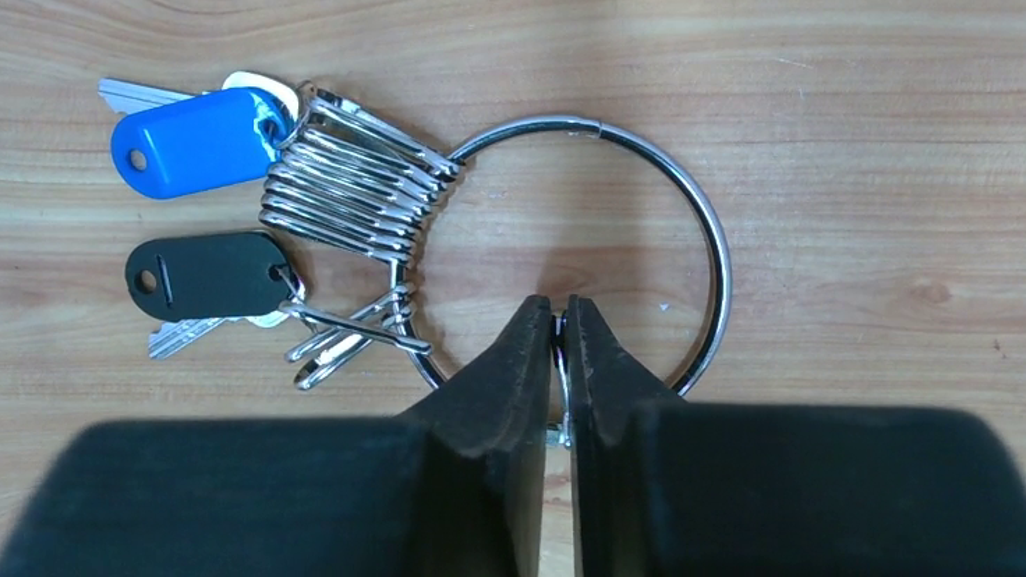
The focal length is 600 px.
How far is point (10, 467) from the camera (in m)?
0.179
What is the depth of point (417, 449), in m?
0.034
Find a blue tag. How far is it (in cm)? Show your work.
Pixel: (190, 145)
Opposite edges: (190, 98), (211, 188)
Apparent span = √((211 - 190)² + (188 - 98)²) = 92 px
True span ≈ 2.2 cm
Depth = focal length · true span / apparent span = 600 · 2.2 / 92 = 14.3 cm
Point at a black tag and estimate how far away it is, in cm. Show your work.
Pixel: (202, 276)
Opposite edges: (205, 235), (210, 316)
Apparent span = √((210 - 205)² + (316 - 235)²) = 81 px
True span ≈ 2.1 cm
Depth = focal length · true span / apparent span = 600 · 2.1 / 81 = 15.6 cm
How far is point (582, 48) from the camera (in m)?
0.137
